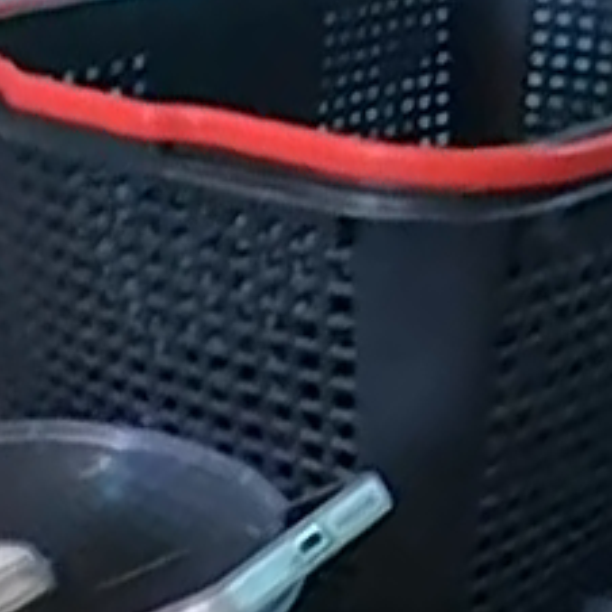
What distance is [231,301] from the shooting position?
1.442ft

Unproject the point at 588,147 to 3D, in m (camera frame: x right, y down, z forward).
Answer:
(0.071, -0.039, 0.400)

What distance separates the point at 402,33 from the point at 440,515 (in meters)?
0.323

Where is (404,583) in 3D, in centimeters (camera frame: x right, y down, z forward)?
(2.8, 8.0, 45.3)

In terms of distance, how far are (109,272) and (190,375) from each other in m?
0.040

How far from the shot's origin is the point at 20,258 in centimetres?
50.0

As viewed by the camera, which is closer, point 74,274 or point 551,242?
point 551,242

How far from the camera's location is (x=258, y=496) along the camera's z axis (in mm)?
455

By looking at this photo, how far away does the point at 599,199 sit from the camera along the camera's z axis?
413 mm

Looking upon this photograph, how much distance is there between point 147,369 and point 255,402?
42 mm

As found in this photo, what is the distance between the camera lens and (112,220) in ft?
1.509

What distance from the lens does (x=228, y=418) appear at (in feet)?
1.498

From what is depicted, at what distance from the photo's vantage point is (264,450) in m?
0.450

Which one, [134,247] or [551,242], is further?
[134,247]

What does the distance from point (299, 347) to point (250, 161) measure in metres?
0.057

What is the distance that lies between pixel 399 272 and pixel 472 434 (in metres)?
0.056

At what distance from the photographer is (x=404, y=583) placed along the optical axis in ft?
1.486

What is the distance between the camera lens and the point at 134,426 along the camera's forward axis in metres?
0.478

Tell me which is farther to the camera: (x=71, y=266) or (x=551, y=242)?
(x=71, y=266)

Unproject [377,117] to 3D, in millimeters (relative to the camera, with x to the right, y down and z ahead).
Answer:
(32, -83, 717)

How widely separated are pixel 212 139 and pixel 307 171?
2.7 cm
